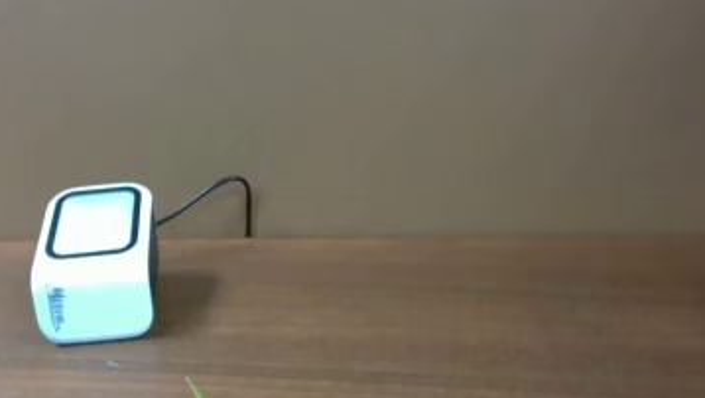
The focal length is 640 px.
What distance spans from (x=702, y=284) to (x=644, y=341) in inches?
4.27

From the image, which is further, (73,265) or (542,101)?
(542,101)

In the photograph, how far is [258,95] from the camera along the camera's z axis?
58.7cm

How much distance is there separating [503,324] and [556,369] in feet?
0.199

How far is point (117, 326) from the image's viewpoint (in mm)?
461

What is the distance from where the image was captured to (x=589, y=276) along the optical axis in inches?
21.72

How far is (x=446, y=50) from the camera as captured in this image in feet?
1.863

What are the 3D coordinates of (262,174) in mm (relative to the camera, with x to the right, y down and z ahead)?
(-88, -23, 615)

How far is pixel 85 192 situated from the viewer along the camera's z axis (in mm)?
522

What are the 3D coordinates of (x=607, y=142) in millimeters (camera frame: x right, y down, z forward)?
(218, -47, 592)

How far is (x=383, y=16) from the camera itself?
559mm

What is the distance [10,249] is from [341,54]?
1.295ft

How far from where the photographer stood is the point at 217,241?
2.079 ft

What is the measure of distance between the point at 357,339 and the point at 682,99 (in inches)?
13.54

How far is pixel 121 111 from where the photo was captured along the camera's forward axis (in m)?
0.597

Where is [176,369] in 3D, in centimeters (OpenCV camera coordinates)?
(-12.4, 12.0, 43.1)

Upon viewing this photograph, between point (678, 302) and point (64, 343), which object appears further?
point (678, 302)

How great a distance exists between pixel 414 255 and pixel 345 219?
7.9 centimetres

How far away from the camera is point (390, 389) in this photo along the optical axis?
0.412 meters

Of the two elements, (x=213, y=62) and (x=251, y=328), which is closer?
(x=251, y=328)

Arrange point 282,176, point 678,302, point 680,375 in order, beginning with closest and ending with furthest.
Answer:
point 680,375 < point 678,302 < point 282,176

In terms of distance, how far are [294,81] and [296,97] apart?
0.047 ft

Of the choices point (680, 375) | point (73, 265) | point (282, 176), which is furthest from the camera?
point (282, 176)
